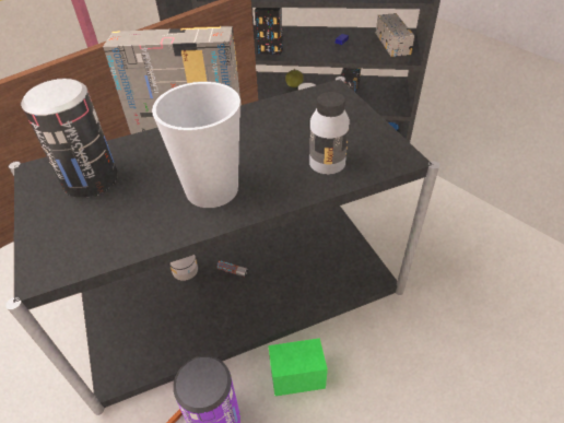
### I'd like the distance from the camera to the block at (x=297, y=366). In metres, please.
0.581 m.

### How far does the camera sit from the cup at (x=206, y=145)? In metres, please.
0.427 m.

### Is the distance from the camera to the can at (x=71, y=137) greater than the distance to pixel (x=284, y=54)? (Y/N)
N.

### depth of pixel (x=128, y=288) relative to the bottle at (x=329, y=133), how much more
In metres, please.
0.229 m.

